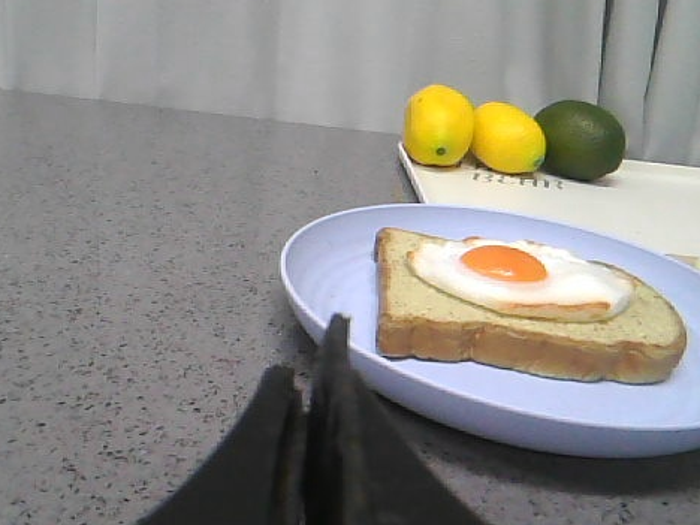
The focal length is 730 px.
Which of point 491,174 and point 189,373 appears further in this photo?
point 491,174

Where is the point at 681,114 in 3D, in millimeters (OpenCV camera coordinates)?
(352, -158, 801)

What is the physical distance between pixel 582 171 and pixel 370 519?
0.625 metres

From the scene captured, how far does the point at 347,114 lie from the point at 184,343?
50.6 cm

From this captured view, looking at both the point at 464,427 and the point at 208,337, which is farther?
the point at 208,337

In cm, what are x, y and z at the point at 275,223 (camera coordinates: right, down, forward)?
(-4.9, -2.5, 47.8)

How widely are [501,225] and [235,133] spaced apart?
0.337 metres

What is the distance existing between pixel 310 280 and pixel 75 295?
0.113 metres

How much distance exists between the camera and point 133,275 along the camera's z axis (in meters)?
0.378

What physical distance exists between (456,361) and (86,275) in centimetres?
19.1

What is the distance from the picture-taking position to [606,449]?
0.252 metres

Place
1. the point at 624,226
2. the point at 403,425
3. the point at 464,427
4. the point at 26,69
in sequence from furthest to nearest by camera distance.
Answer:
the point at 26,69 → the point at 624,226 → the point at 403,425 → the point at 464,427

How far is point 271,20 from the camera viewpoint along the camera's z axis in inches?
28.97

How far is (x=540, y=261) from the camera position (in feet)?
1.190

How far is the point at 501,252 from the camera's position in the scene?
365 mm

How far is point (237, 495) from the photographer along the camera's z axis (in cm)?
7.9

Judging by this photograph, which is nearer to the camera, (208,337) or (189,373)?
(189,373)

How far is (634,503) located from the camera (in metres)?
0.261

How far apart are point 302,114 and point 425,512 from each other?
0.729m

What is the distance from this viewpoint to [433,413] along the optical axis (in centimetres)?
26.3

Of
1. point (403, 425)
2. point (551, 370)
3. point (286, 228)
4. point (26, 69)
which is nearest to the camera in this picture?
point (403, 425)

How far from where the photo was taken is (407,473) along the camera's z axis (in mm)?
87

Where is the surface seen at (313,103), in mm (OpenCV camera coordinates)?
(-39, -168, 776)
